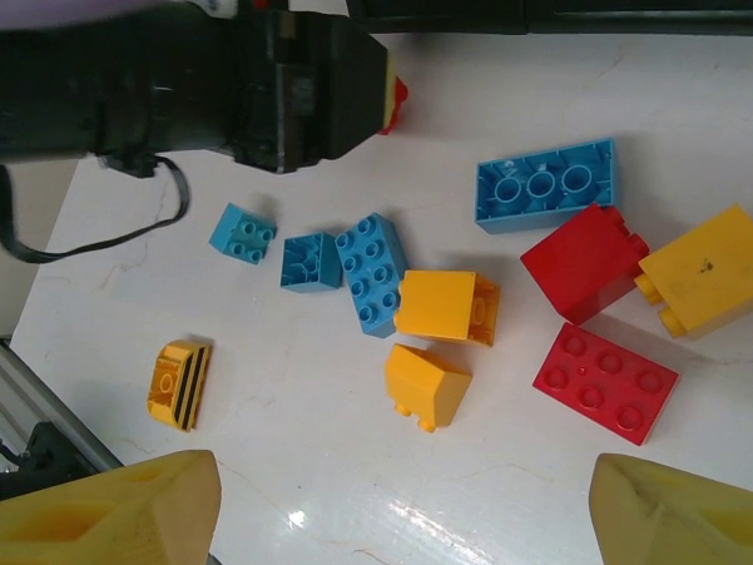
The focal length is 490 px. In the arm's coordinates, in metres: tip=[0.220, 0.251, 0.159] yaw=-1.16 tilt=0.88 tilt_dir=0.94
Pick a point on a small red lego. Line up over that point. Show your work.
Small red lego: at (619, 388)
Spot straight below the gripper: (577, 452)
Error right in the picture ~ 0.023 m
Error up in the picture ~ 0.025 m
Picture right, in the arm's axes = (cos(yaw), sin(yaw)) = (cos(-1.16), sin(-1.16)) = (0.399, -0.917)
Picture up, in the arm's axes = (-sin(yaw), cos(yaw)) = (0.917, 0.399)
Move = error right * picture right + error up * picture up = 0.023 * (0.399, -0.917) + 0.025 * (0.917, 0.399) = (0.032, -0.011) m
Target = tip + move = (0.220, 0.251) + (0.032, -0.011) = (0.252, 0.240) m
Distance to move = sqrt(0.032**2 + (-0.011)**2) = 0.034 m
Lined up already (within 0.02 m)? 0.034 >= 0.02, so no
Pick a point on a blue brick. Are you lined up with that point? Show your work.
Blue brick: at (371, 253)
Spot straight below the gripper: (577, 452)
Error right in the picture ~ -0.098 m
Error up in the picture ~ 0.104 m
Picture right, in the arm's axes = (cos(yaw), sin(yaw)) = (cos(-1.16), sin(-1.16)) = (0.399, -0.917)
Picture up, in the arm's axes = (-sin(yaw), cos(yaw)) = (0.917, 0.399)
Move = error right * picture right + error up * picture up = -0.098 * (0.399, -0.917) + 0.104 * (0.917, 0.399) = (0.056, 0.131) m
Target = tip + move = (0.220, 0.251) + (0.056, 0.131) = (0.276, 0.382) m
Distance to move = sqrt(0.056**2 + 0.131**2) = 0.142 m
Lined up (within 0.02 m)? 0.142 >= 0.02, so no
